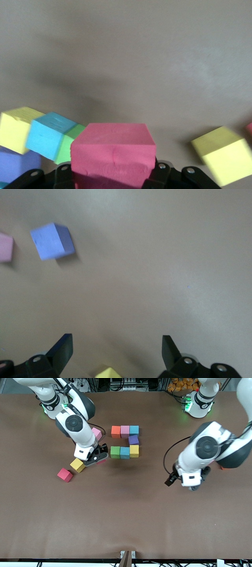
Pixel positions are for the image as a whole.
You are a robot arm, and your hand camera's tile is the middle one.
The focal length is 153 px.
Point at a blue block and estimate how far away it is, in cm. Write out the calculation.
Pixel: (52, 240)
Endpoints: (36, 247), (70, 235)
Apparent span = sqrt((70 - 36)**2 + (247 - 235)**2) = 36 px
Actual span ~ 8.2 cm
Distance = focal length * actual span / apparent span = 153 * 8.2 / 36 = 34.8 cm
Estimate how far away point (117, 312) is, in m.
0.418
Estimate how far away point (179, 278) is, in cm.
38.7
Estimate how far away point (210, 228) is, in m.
0.354
